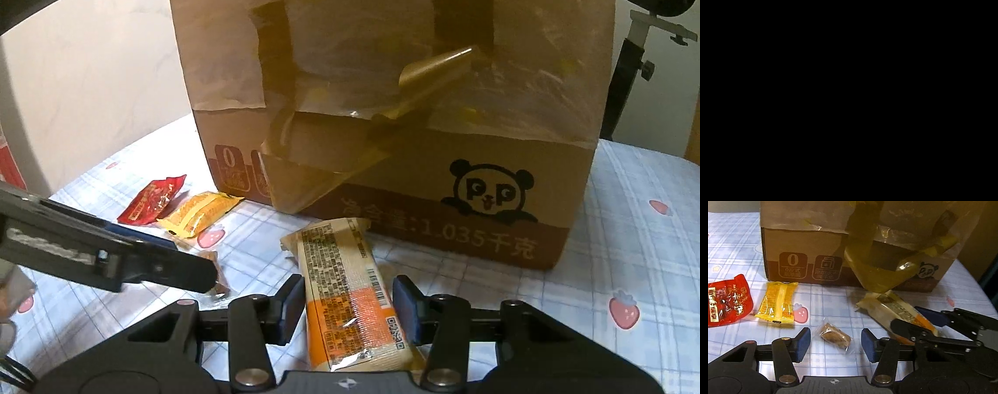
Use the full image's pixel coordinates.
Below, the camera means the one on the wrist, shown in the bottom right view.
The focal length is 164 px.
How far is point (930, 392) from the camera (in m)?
0.046
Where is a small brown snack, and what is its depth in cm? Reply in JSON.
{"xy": [834, 336], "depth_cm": 18.2}
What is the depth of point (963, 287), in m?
0.344
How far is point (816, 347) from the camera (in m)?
0.177
